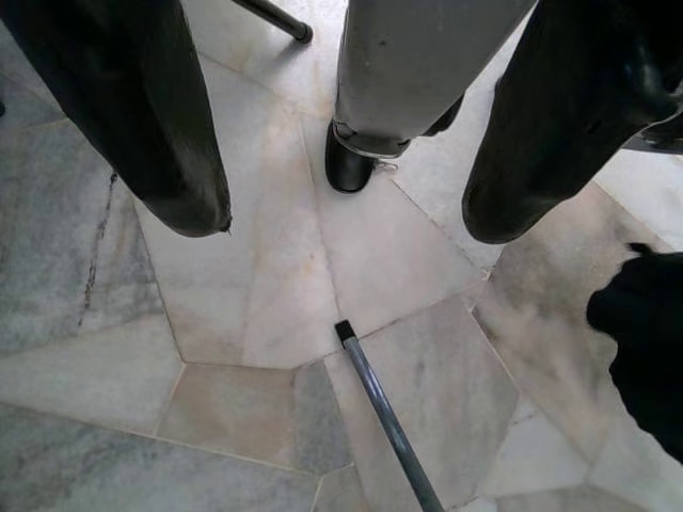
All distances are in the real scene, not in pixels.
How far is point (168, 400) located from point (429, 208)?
0.48 metres

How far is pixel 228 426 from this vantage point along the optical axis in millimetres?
655

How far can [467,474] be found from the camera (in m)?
0.67

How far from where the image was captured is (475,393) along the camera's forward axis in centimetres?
65.8

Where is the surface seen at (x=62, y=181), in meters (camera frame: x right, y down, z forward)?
(-0.417, -0.101, 0.645)

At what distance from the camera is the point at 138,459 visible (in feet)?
2.15

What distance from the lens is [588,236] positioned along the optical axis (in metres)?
0.65

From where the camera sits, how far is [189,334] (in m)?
0.65

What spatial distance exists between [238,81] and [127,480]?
0.62 meters

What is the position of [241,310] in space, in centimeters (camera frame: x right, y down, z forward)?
(-15.0, 9.1, 65.0)

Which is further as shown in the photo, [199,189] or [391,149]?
[391,149]

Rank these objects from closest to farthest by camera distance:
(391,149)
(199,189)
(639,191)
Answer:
(199,189) < (391,149) < (639,191)

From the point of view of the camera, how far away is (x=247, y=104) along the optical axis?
63.5 cm

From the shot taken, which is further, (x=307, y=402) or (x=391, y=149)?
(x=307, y=402)

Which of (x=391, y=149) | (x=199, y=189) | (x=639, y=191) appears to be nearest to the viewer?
(x=199, y=189)

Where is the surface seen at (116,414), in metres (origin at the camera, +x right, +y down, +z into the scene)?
(-0.341, 0.249, 0.654)

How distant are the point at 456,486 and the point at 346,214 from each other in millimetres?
452

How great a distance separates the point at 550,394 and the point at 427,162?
399 mm

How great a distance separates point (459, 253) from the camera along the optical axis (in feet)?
2.11

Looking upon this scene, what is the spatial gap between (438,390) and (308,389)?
195mm

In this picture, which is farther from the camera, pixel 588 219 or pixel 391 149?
pixel 588 219

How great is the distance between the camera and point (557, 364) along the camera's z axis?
659 millimetres

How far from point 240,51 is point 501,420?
676 mm
